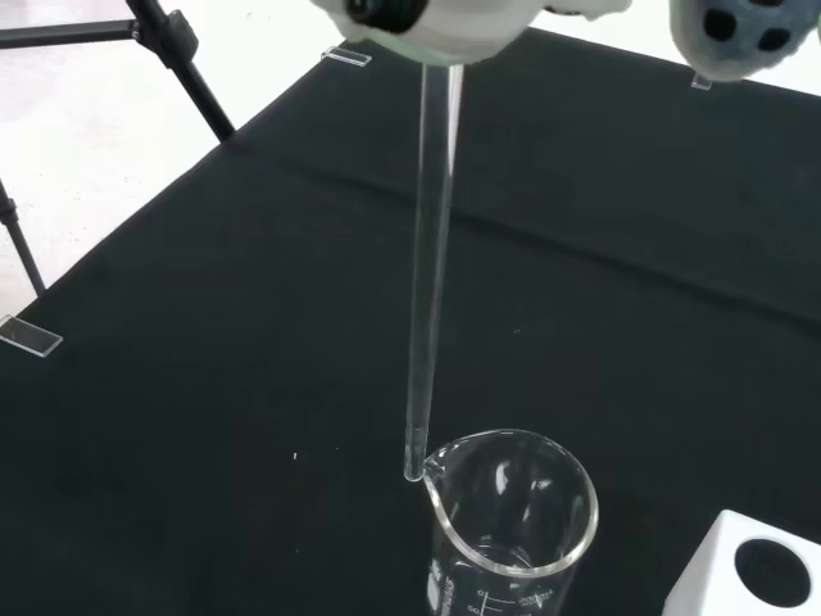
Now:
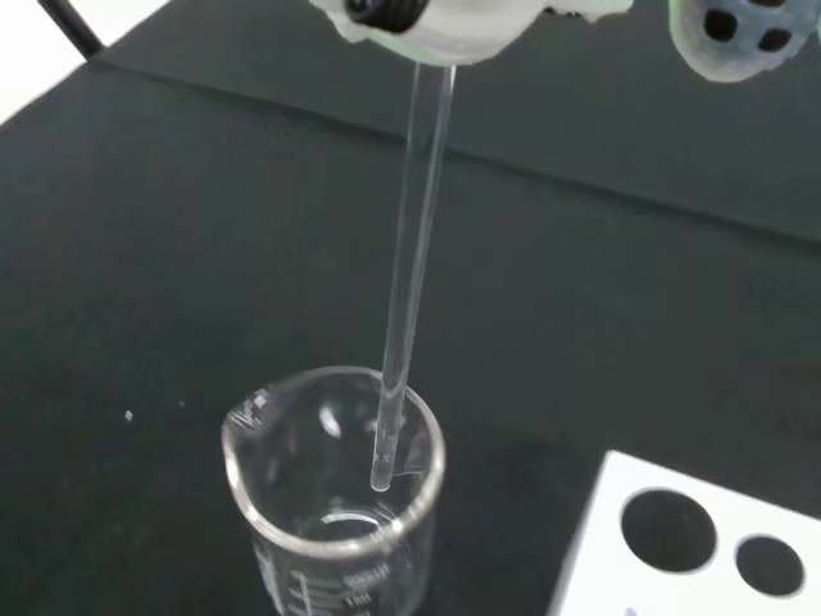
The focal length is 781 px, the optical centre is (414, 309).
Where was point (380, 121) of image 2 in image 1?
[479, 209]
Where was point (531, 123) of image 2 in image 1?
[610, 218]
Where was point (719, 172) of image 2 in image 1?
[775, 271]
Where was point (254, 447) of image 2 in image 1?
[443, 487]
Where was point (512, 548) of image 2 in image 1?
[621, 587]
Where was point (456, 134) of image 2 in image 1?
[545, 224]
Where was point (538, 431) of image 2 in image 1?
[635, 490]
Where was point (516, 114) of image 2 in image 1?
[596, 209]
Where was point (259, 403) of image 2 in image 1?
[441, 453]
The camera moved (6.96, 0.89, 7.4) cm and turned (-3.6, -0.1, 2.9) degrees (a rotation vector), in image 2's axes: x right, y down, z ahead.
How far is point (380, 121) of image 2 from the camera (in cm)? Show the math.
Match in image 1: (479, 209)
Lens distortion: small
Without the rotation = (479, 209) rotated by (3.6, 0.1, -2.9) degrees = (475, 155)
Parallax in x = 475 - 380 = 95 px
Pixels from centre = 475 - 414 = 61 px
Depth = (focal length * move right - pixels from centre * move ahead) / parallax = (781 * 6.96 - 61 * 7.4) / 95 = (5435.76 - 451.4) / 95 = 4984.36 / 95 = 52.5 cm
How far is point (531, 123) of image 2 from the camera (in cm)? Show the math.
Match in image 1: (610, 218)
Lens distortion: small
Without the rotation = (610, 218) rotated by (3.6, 0.1, -2.9) degrees = (607, 158)
Parallax in x = 607 - 531 = 76 px
Pixels from centre = 607 - 414 = 193 px
Depth = (focal length * move right - pixels from centre * move ahead) / parallax = (781 * 6.96 - 193 * 7.4) / 76 = (5435.76 - 1428.2) / 76 = 4007.56 / 76 = 52.7 cm
